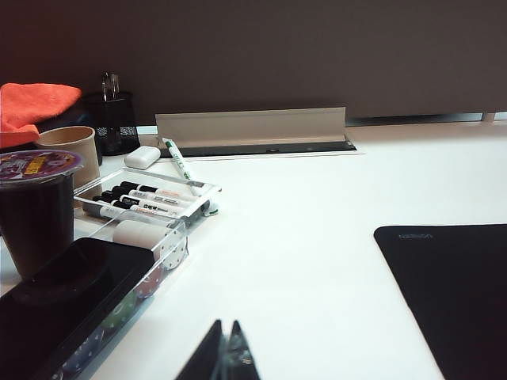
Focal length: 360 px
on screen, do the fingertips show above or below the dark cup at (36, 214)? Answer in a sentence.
The fingertips appear below the dark cup at (36, 214) in the image.
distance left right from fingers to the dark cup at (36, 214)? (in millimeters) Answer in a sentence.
To line the gripper up with the dark cup at (36, 214), it needs to move 181 mm left.
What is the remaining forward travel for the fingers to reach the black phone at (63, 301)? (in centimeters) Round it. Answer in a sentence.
The axial distance from the jaws to the black phone at (63, 301) is 12 cm.
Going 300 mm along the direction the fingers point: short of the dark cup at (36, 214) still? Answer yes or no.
No
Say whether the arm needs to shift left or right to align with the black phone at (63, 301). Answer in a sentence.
To line up with the black phone at (63, 301), the gripper must shift left.
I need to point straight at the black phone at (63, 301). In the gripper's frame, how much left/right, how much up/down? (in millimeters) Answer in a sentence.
To line the gripper up with the black phone at (63, 301) in its own frame, it should move 128 mm left and 109 mm down.
